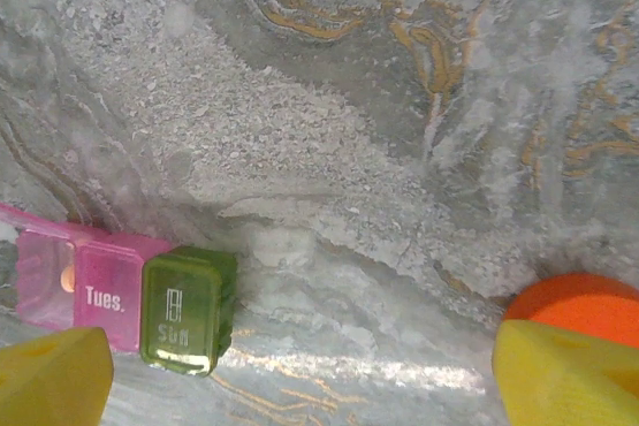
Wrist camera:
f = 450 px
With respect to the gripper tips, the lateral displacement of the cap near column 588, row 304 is 8.2 cm right.
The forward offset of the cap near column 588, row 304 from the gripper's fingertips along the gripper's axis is 2.9 cm.
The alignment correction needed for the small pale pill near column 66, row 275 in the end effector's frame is 9.3 cm left and 4.0 cm down.
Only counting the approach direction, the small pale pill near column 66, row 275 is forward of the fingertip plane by 7.5 cm.
